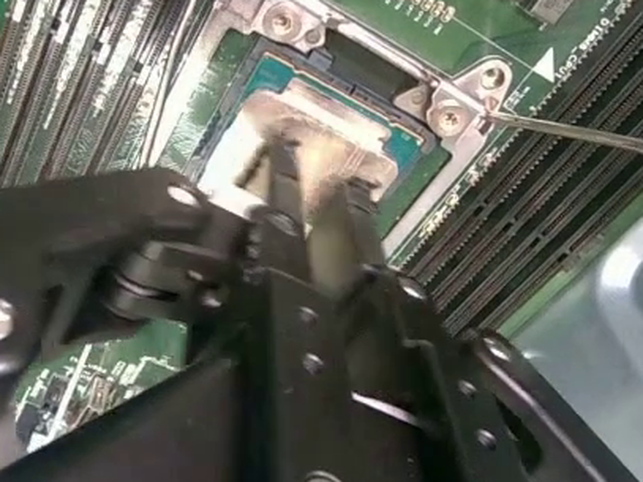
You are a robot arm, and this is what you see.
1. Find out if the cpu at (308, 112) is farther than 30 cm from the camera
(yes/no)
no
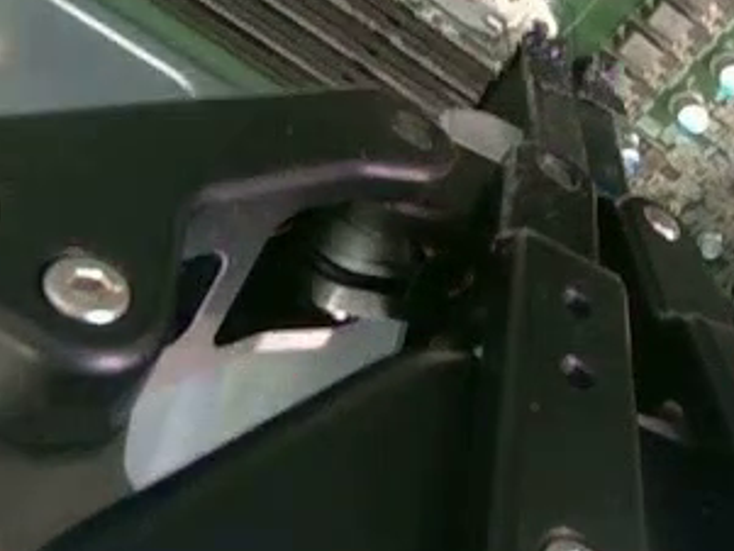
2. Find out if the surface at (245, 525) is farther than 3.4 cm from the camera
(yes/no)
yes
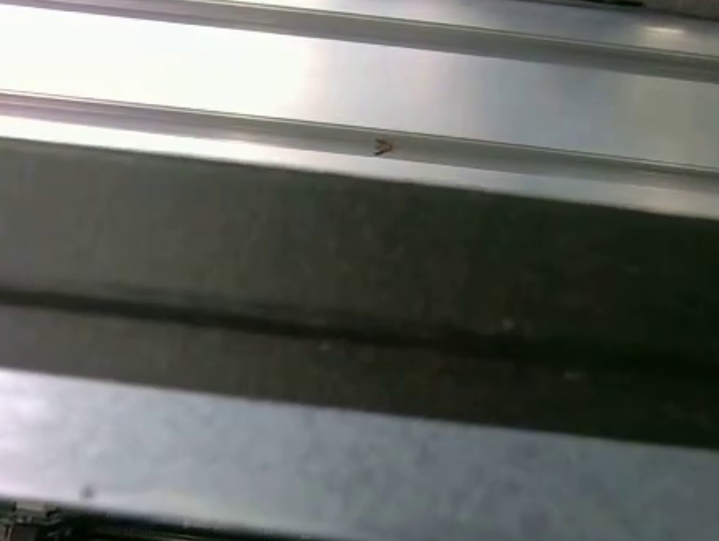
3. Find out if the surface at (718, 131) is farther than 10 cm from the camera
(yes/no)
yes
